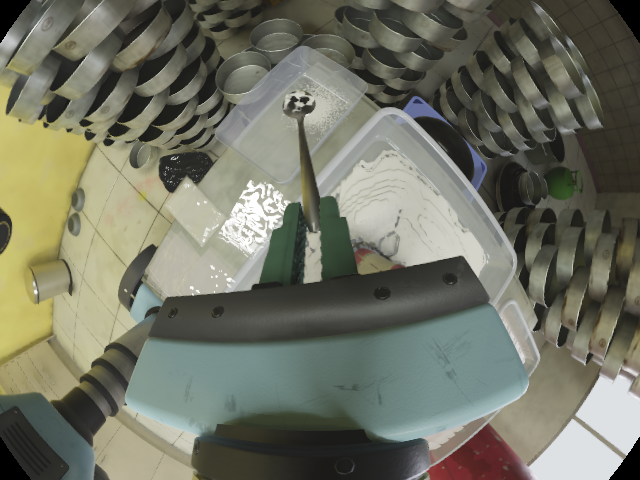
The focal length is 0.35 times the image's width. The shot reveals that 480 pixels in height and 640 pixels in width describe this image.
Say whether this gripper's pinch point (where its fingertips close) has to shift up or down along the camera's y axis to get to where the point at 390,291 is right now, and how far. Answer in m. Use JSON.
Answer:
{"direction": "down", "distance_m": 0.033}

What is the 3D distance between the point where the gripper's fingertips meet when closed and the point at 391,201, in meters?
0.17

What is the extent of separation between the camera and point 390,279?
0.06 metres

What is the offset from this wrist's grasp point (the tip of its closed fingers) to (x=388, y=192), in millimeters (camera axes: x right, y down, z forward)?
(96, -45, 136)

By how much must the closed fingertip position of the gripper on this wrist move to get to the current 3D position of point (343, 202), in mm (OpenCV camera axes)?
(35, -30, 141)

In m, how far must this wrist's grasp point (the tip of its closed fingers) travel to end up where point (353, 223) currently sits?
0.14

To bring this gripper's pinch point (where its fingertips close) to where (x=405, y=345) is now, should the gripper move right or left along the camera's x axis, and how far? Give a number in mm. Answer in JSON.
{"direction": "right", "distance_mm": 24}

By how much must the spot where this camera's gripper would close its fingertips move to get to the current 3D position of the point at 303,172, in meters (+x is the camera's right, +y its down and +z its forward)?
(-0.007, -0.029, 0.004)

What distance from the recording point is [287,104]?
0.18 meters

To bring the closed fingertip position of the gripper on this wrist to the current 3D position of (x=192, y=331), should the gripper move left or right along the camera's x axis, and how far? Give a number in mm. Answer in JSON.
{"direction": "left", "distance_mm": 35}

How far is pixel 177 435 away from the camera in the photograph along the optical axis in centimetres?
108.5

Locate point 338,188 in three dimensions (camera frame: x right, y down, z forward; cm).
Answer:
(2.5, -6.9, 29.6)

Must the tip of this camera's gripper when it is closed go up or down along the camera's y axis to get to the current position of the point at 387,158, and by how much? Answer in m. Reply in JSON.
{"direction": "up", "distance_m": 0.096}

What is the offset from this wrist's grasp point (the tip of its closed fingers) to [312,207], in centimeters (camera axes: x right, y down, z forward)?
(0.0, -0.3, -0.1)

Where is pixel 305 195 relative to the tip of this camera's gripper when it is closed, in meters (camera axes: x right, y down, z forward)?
(-0.005, -0.012, 0.001)

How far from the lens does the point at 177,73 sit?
36.2 cm

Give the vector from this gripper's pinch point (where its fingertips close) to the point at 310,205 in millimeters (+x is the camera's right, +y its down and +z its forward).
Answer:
(-2, -4, 0)

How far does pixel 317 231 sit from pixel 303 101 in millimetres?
139
